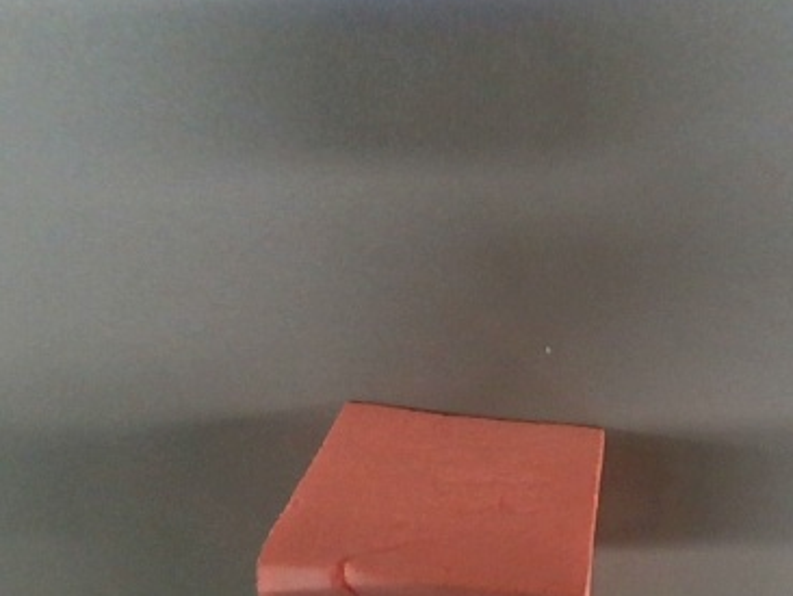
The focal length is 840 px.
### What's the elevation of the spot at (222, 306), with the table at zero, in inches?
Roughly 0.0 inches.

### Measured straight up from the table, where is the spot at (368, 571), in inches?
Roughly 1.9 inches.

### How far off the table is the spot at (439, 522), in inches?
Roughly 1.4 inches.

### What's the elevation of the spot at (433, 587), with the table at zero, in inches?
Roughly 2.0 inches.

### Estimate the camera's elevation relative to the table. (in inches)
Roughly 6.3 inches.

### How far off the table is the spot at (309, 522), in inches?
Roughly 1.5 inches.

